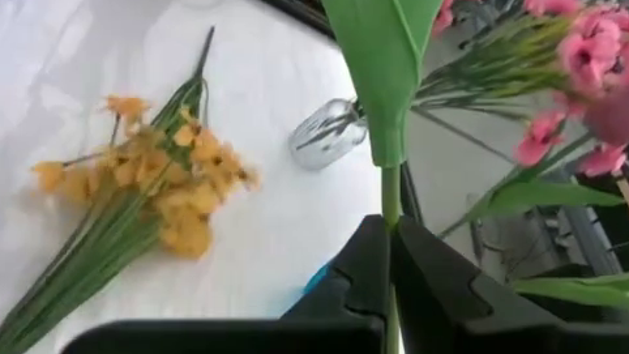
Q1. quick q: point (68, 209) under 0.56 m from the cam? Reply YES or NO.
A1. YES

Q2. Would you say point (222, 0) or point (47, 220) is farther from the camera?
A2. Point (222, 0)

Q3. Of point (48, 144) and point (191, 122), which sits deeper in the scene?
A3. Point (191, 122)

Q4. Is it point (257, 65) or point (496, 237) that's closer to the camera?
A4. Point (257, 65)

